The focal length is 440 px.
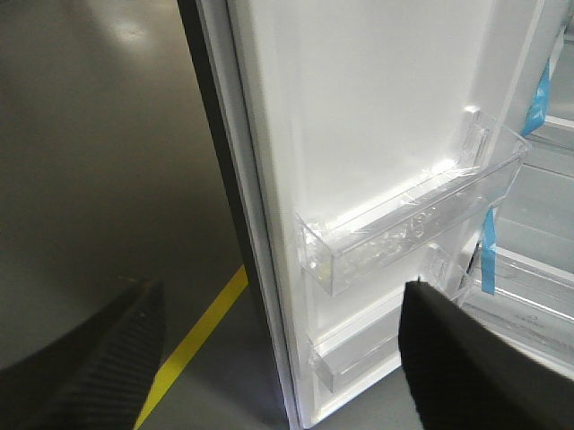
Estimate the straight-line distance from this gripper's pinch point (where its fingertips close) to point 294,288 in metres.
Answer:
0.384

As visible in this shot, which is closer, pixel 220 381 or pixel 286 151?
pixel 286 151

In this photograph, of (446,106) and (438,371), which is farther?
(446,106)

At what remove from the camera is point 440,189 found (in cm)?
53.0

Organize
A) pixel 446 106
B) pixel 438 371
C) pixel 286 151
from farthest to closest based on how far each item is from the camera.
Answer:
pixel 446 106 > pixel 286 151 > pixel 438 371

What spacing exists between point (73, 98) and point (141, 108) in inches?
13.93

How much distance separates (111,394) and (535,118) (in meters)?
0.671

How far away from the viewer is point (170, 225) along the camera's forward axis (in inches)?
61.86

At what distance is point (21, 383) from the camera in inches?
2.70

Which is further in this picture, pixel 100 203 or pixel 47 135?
pixel 47 135

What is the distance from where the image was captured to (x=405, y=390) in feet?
3.643

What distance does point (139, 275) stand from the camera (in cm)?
143.2

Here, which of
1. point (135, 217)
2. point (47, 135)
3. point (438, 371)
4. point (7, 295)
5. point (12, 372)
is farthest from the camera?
point (47, 135)

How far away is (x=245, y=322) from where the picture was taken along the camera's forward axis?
4.189 feet

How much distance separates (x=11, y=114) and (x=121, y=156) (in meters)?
0.635

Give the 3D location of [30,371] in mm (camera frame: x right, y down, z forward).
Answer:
(-42, 27, 72)

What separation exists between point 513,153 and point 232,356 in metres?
0.933

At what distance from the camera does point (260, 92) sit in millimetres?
297

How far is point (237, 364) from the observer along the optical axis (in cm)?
119.8

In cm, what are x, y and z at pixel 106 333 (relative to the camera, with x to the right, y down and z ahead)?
(-3.5, 2.5, 8.6)

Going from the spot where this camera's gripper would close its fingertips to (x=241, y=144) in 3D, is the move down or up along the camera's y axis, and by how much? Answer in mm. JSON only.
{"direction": "up", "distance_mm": 77}

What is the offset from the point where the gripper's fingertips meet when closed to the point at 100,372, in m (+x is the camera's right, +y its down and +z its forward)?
(-0.034, 0.000, -0.040)

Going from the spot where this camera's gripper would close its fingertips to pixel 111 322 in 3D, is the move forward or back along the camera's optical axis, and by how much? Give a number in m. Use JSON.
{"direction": "back", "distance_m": 0.031}

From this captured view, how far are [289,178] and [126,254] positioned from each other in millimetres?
1258

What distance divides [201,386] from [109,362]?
1.189 metres

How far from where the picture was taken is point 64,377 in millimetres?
71

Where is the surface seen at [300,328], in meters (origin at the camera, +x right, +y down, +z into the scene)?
(0.016, 0.166, 0.591)
